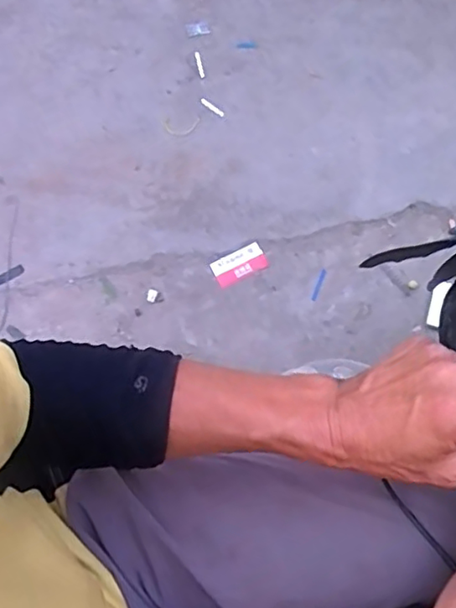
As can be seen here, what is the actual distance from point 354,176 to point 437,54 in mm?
297

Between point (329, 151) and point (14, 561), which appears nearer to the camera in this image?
point (14, 561)

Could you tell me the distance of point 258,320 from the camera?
96.1 cm

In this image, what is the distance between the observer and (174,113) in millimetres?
1049

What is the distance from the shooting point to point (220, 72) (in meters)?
1.05

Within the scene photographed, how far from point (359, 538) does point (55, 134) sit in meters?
0.88

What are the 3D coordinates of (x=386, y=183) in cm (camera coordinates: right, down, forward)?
(27.8, -21.3, 101.9)

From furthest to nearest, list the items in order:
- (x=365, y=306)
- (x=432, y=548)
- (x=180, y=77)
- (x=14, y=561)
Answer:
1. (x=180, y=77)
2. (x=365, y=306)
3. (x=432, y=548)
4. (x=14, y=561)

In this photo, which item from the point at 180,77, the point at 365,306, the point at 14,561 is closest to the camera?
the point at 14,561

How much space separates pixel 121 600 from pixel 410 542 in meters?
0.23

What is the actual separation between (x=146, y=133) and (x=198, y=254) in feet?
0.81

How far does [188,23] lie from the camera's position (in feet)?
3.59

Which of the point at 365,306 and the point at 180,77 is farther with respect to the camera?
the point at 180,77

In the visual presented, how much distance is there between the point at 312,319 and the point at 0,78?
720 mm

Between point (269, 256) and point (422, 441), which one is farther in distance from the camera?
point (269, 256)

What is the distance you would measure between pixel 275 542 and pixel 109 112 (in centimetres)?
84.2

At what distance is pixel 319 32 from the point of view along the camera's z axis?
3.564 ft

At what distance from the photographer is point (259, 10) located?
110.7 centimetres

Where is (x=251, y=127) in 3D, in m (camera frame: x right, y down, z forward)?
(0.042, -0.321, 1.048)

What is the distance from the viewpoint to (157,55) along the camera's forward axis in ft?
3.56

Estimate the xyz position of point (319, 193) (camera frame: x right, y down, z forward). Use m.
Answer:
(0.161, -0.194, 1.017)

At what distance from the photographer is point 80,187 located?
41.10 inches

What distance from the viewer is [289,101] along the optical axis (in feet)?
3.44
